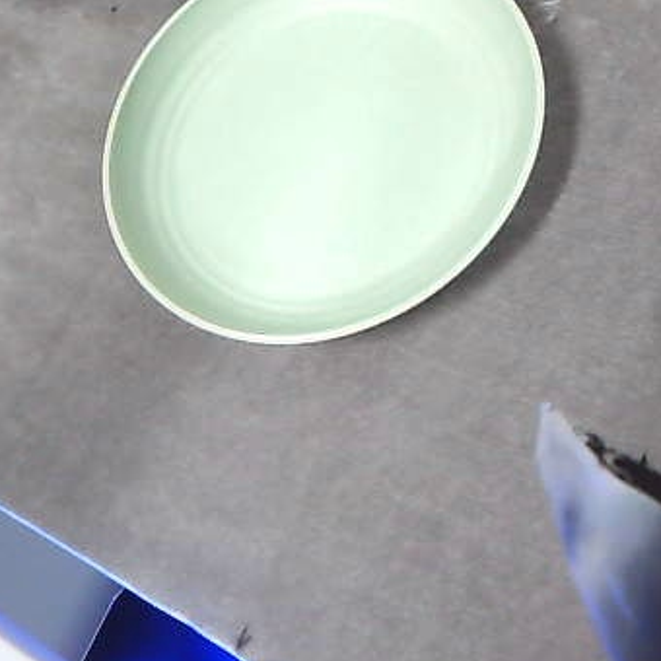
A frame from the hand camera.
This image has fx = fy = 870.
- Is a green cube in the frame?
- no
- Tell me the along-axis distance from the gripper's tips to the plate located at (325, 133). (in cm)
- 27.5 cm
